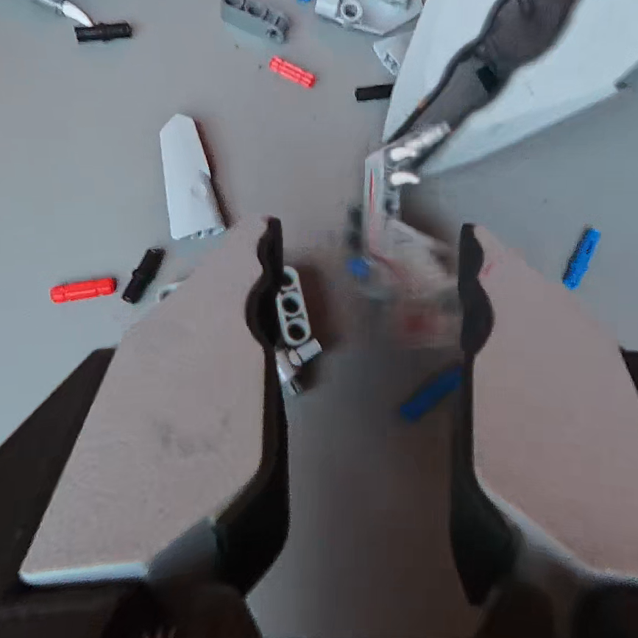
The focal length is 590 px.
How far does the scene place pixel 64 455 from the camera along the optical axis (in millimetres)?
80

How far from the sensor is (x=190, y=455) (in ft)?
0.259

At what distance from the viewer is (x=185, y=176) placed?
17.7cm

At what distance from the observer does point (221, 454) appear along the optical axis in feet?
0.258

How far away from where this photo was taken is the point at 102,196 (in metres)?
0.178

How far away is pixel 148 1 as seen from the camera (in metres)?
0.196
